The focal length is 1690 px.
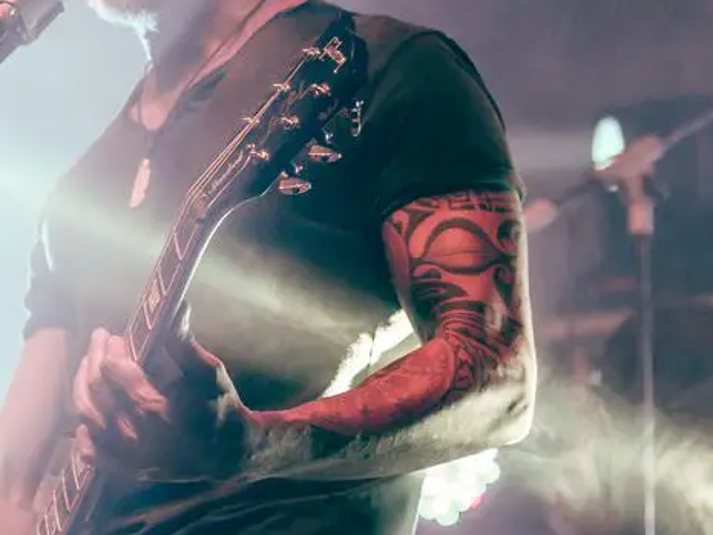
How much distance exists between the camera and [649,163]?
4473mm

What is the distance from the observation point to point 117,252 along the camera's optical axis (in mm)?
2228

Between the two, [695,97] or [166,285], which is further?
[695,97]

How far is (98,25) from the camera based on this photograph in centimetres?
529

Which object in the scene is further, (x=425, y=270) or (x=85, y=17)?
(x=85, y=17)

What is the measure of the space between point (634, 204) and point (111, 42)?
71.0 inches

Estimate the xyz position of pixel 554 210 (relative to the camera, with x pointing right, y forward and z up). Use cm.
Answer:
(52, 445, 15)

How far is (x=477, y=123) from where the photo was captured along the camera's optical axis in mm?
1985

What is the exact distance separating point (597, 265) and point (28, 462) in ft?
10.4

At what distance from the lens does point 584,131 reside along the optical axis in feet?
19.5

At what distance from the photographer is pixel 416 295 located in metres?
1.87

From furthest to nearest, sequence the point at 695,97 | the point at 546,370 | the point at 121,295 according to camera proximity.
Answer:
the point at 695,97
the point at 546,370
the point at 121,295

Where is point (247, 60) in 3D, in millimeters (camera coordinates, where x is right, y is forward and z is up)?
(-144, 2235, 275)

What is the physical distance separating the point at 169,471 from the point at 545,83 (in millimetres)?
4729

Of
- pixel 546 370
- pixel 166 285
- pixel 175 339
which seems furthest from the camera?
pixel 546 370

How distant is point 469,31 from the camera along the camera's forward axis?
5946mm

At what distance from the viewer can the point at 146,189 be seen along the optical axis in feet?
7.28

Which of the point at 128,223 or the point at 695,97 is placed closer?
the point at 128,223

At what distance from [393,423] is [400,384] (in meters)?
0.05

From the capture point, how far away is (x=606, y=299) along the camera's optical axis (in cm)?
468

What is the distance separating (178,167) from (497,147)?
1.42 feet

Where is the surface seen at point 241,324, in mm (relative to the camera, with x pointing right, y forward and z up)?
(-130, 1941, -64)

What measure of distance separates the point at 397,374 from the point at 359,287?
27 centimetres
